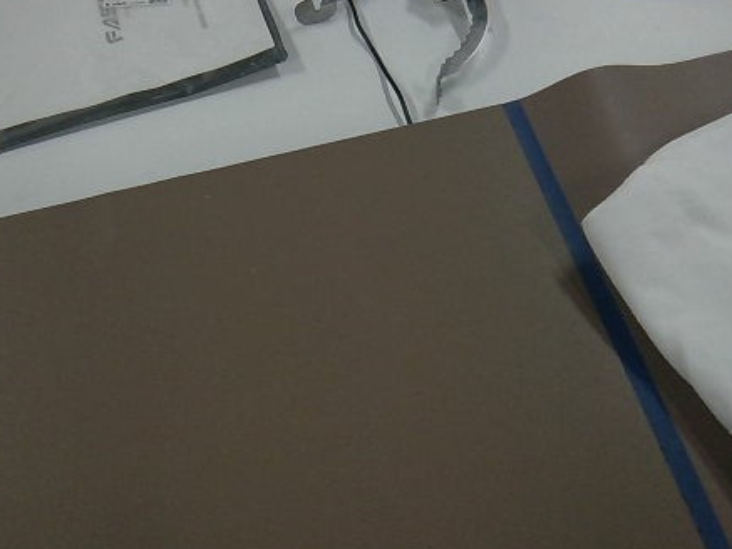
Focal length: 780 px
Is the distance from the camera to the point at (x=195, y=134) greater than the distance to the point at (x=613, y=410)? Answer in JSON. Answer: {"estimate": true}
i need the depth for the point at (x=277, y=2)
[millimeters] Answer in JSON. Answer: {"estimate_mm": 658}
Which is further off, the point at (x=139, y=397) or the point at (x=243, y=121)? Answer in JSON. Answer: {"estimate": "point at (x=243, y=121)"}
